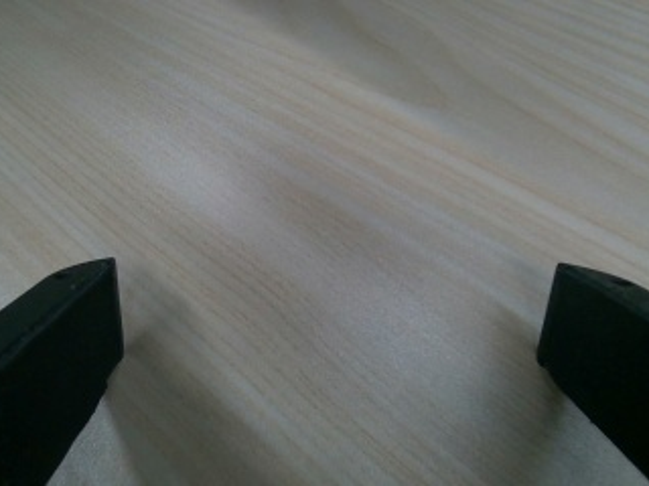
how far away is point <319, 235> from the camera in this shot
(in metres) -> roughly 0.115 m
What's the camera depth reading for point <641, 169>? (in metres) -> roughly 0.132 m
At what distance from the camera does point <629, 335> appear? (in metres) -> roughly 0.069 m
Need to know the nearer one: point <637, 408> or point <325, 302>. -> point <637, 408>
